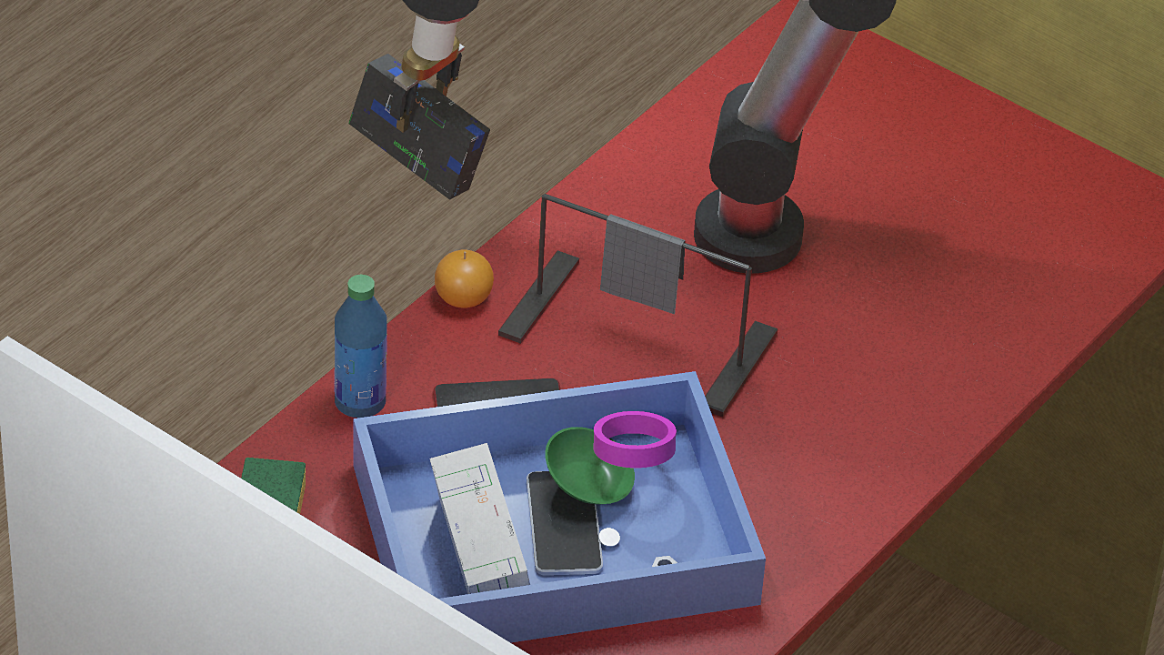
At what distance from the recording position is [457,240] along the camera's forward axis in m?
6.090

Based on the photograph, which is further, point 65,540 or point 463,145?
point 463,145

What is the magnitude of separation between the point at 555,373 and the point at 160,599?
0.707 metres

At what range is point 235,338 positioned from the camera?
590.9cm

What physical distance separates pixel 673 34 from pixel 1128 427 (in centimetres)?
153.4

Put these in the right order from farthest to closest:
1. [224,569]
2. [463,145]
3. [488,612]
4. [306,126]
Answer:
[306,126], [463,145], [488,612], [224,569]

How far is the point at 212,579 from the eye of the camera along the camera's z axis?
3991 mm

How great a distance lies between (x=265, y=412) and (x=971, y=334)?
1.451 meters

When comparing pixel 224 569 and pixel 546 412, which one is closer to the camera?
pixel 224 569

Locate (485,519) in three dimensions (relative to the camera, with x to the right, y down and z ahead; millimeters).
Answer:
(-107, 212, 4325)

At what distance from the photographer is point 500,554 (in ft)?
14.065

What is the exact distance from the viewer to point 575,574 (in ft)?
14.343

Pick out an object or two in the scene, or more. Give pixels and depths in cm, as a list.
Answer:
- box (478, 520): 432.5 cm

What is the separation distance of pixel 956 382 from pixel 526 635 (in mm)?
660

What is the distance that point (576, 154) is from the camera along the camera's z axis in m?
6.251

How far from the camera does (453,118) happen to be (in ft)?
15.459

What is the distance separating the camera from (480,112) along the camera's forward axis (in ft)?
20.720

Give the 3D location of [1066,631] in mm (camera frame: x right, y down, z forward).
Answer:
(678, 426, 5506)
